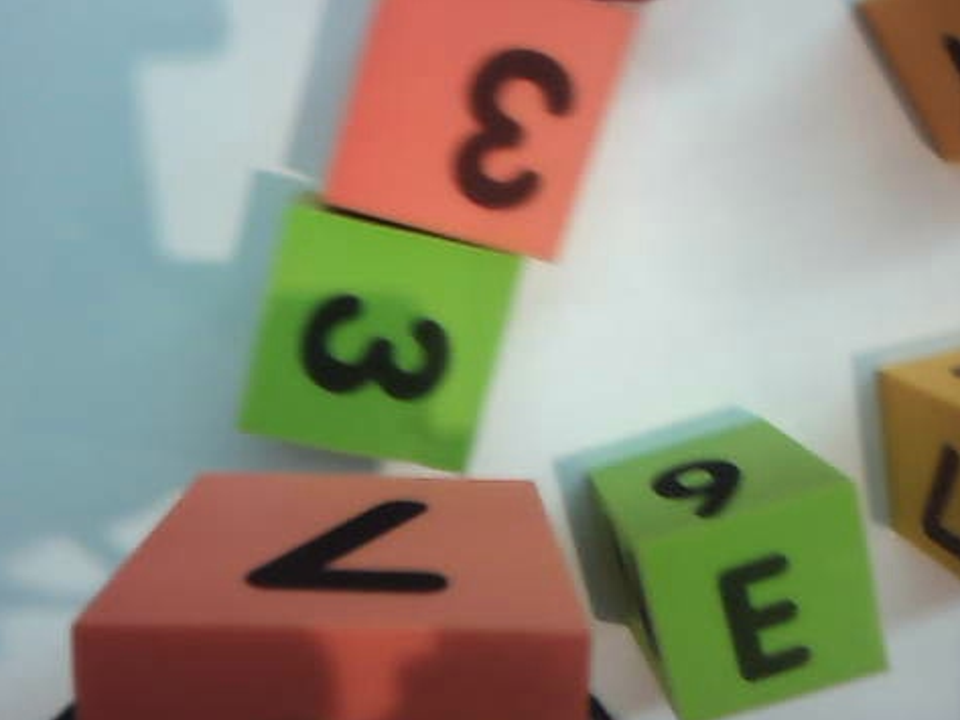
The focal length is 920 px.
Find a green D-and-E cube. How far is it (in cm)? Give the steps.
Pixel: (739, 530)
Endpoints: (705, 434), (783, 699)
Size in pixels = sqrt((783 - 705)**2 + (699 - 434)**2) = 276 px
Real size ~ 6.7 cm
Distance from the camera = focal length * real size / size in pixels = 920 * 6.7 / 276 = 22.3 cm
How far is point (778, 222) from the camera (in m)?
0.24
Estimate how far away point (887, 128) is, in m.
0.24
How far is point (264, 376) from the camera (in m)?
0.19
